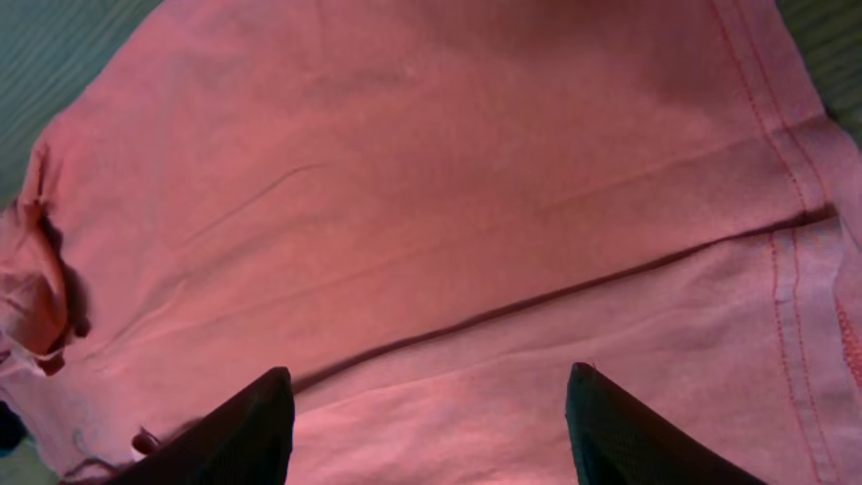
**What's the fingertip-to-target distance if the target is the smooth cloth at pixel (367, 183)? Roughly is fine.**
The smooth cloth at pixel (367, 183) sits 0.15 metres from the gripper's fingertips.

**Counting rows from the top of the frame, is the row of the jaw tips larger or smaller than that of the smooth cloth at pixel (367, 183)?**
The row number is larger for the jaw tips.

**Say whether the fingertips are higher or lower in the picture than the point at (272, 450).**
The fingertips are higher in the picture.

